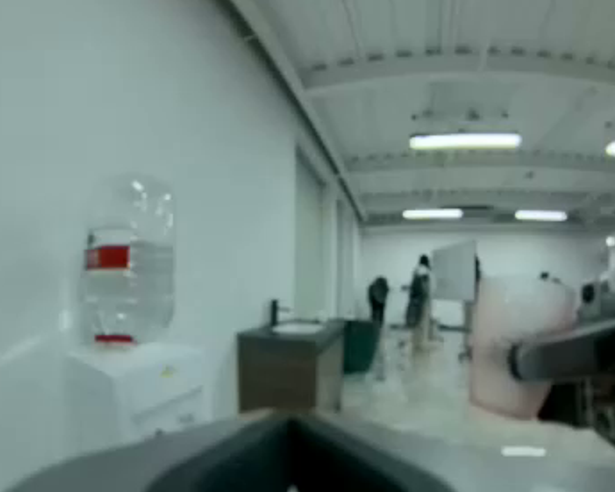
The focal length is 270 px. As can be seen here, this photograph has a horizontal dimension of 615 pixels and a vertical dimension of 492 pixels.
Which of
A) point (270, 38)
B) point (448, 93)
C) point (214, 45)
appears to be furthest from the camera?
point (448, 93)

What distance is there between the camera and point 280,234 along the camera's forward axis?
6.662ft

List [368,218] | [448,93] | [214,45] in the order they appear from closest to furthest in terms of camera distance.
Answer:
[214,45] → [448,93] → [368,218]

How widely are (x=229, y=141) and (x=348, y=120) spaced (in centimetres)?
189.4

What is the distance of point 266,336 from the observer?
137.4 centimetres

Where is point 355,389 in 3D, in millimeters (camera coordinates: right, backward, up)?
(476, -2333, -1361)

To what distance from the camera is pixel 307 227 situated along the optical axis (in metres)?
3.179

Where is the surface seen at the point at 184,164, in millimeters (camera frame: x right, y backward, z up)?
(-528, -1090, 362)

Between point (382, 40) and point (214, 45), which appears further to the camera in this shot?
point (382, 40)

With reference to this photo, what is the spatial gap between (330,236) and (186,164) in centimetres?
275.3

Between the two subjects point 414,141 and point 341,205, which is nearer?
point 414,141

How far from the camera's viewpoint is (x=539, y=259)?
4611 millimetres

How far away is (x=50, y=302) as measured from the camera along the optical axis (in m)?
0.526

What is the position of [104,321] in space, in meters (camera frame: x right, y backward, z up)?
(-0.464, -0.502, -0.165)

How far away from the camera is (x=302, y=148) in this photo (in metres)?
2.737

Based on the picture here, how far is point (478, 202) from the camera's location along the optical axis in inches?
181.53

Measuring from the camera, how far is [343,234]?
4505 mm

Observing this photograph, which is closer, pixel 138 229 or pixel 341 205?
pixel 138 229

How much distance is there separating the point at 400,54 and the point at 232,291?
2179mm

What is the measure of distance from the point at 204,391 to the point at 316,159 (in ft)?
9.315

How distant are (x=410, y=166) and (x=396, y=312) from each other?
316.7 cm

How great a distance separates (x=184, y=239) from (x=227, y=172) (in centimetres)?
50.8

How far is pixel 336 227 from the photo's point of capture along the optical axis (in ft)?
12.508
